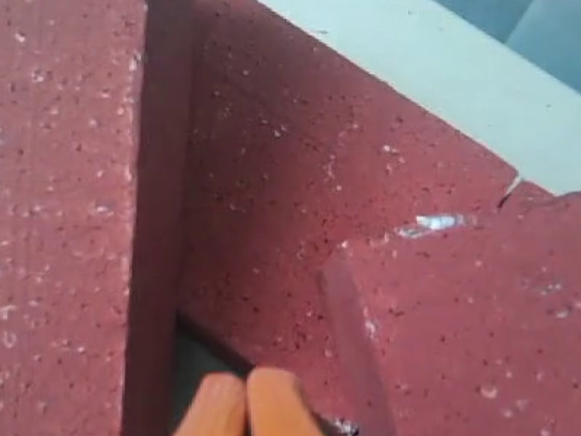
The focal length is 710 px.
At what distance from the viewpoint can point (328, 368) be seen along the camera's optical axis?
23.8 cm

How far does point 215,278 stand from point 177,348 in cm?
2.7

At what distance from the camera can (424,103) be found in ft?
1.06

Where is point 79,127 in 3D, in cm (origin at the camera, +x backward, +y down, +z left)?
(-19.3, -2.5, 5.7)

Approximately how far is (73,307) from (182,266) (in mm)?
56

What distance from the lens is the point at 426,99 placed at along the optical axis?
323 millimetres

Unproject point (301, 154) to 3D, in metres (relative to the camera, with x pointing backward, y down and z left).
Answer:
(-0.262, -0.023, -0.004)

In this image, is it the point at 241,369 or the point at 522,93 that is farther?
the point at 522,93

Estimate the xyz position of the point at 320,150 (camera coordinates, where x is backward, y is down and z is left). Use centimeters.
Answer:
(-26.3, -2.5, -1.1)

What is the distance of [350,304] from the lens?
0.21m

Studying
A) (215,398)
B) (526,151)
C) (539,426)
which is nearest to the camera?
(215,398)

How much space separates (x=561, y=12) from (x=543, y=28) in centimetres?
1.3

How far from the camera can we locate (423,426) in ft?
0.61

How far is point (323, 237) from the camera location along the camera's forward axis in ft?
0.83

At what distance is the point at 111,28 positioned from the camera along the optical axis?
0.19m

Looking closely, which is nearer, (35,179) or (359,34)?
(35,179)

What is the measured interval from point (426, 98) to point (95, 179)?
0.18 meters

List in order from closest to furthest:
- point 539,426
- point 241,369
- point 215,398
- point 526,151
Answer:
point 215,398 < point 539,426 < point 241,369 < point 526,151

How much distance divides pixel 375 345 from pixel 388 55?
17.6 centimetres

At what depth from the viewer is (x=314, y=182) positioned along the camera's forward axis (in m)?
0.26

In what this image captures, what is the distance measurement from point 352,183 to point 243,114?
1.89 inches

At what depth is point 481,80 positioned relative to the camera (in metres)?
0.33

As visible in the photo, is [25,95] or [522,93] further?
[522,93]
